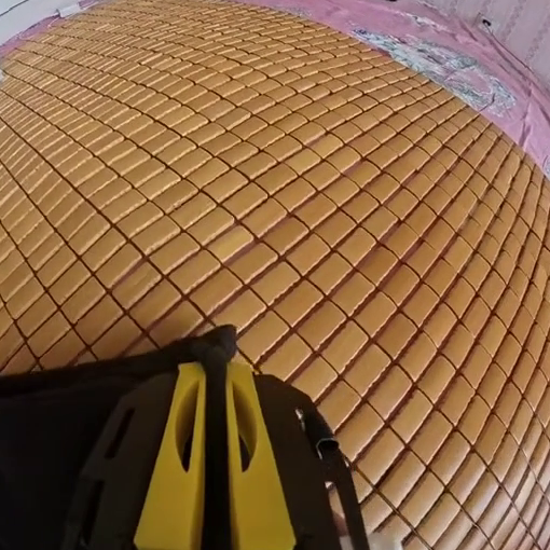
Euclidean point 343,374–point 426,157 (metres):
0.290
depth reading for point 343,374 (metres):
0.215
point 426,157 distance from viewpoint (metres):
0.350
point 302,314 ↔ point 57,186 distance (metres):
0.281
point 82,142 / point 430,252 distance (metres):
0.388
farther object (point 302,314 | point 57,186):
point 57,186
